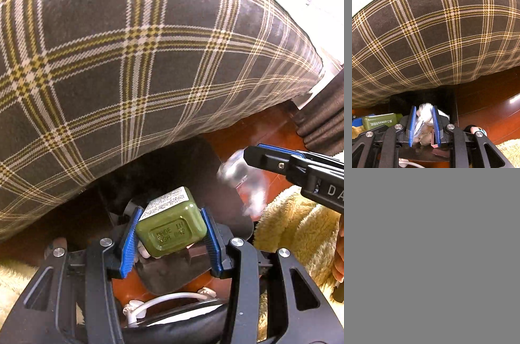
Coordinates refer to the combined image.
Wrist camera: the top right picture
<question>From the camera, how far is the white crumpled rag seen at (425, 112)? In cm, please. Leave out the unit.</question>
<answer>11.4</answer>
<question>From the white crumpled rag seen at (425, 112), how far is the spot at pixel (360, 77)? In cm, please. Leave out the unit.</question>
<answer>9.5</answer>
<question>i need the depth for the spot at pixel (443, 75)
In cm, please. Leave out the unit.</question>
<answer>12.6</answer>
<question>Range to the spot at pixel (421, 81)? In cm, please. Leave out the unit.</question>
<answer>12.8</answer>
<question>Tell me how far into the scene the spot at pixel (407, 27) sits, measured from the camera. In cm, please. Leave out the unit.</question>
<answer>6.2</answer>
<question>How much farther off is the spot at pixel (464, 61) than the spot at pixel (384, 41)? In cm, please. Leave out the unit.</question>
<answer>4.2</answer>
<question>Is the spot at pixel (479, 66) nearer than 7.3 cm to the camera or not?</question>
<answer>No</answer>
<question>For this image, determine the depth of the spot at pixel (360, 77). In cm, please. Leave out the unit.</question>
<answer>9.4</answer>
